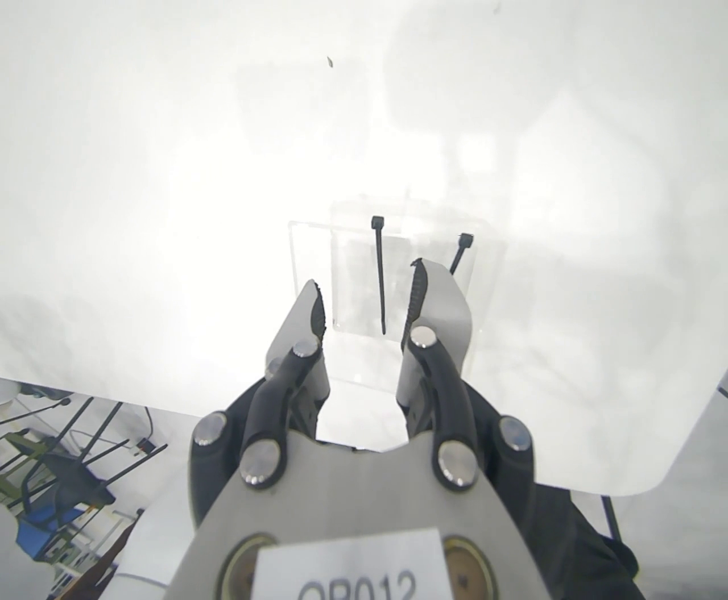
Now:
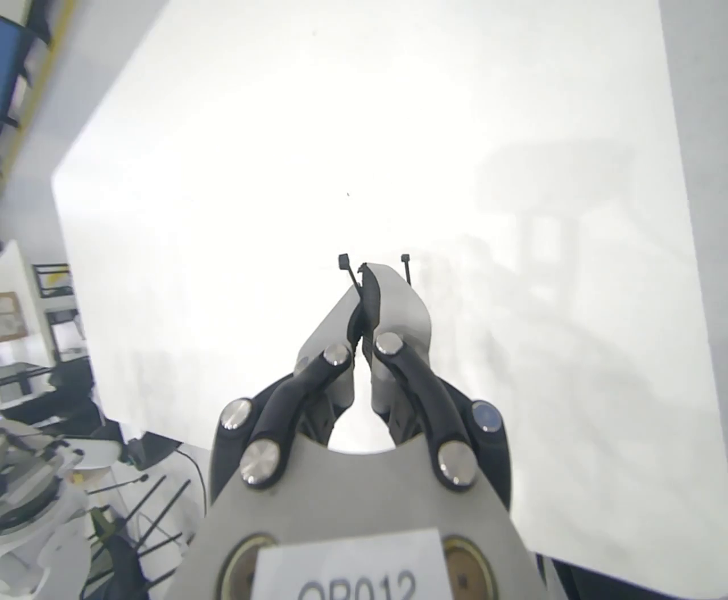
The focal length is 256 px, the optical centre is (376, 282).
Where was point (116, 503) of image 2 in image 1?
[37, 425]
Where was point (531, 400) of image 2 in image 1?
[545, 367]
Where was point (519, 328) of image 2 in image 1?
[557, 297]
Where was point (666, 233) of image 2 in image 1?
out of view
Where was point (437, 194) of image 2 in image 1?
[496, 84]
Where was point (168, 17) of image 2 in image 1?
out of view
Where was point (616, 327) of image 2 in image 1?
[669, 302]
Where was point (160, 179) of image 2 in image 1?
out of view
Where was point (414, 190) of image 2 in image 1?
[457, 71]
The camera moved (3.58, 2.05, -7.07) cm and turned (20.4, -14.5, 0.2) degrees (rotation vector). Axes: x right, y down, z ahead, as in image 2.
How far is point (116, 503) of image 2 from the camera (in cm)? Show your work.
In image 1: (37, 425)
Lens distortion: too large to triangulate
Depth by eye ≈ 230.3 cm
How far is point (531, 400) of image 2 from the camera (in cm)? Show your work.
In image 1: (545, 367)
Lens distortion: small
Without the rotation = (545, 367) rotated by (-20.4, 14.5, -0.2) degrees = (730, 536)
Parallax in x = 730 - 531 = 199 px
Pixels from centre = 730 - 376 = 354 px
Depth = (focal length * move right - pixels from centre * move ahead) / parallax = (256 * 3.58 - 354 * (-7.07)) / 199 = (916.48 - (-2502.78)) / 199 = 3419.26 / 199 = 17.2 cm
